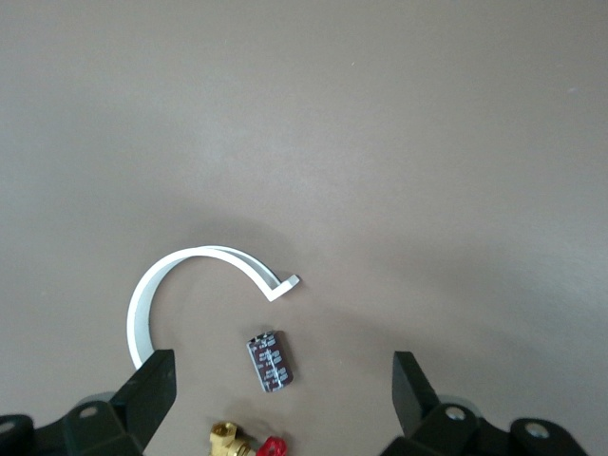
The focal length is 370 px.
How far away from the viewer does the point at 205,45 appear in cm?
34.9

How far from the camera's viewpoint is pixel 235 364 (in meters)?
0.360

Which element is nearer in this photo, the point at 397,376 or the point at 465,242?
the point at 397,376

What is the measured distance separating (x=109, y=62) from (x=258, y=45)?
0.522 feet

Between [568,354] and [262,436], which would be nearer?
[568,354]

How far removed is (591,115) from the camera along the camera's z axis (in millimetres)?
288

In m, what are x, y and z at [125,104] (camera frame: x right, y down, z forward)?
(-0.183, -0.128, 0.369)

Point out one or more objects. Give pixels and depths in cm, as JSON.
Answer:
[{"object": "small dark brown capacitor", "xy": [271, 359], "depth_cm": 32.5}, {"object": "white curved clip", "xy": [159, 273], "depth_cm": 35.3}]

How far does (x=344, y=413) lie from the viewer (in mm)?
340

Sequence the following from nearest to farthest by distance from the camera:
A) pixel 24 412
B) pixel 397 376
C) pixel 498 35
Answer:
pixel 397 376 → pixel 498 35 → pixel 24 412

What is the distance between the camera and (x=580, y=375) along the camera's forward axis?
298mm

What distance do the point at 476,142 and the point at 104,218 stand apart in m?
0.366

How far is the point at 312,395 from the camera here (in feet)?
1.134

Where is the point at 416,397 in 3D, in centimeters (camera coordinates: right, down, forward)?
(3.5, 5.3, 11.6)

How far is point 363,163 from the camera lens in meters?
0.325

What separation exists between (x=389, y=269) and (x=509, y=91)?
0.580ft

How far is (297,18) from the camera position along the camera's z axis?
331mm

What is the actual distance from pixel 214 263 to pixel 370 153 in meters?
0.180
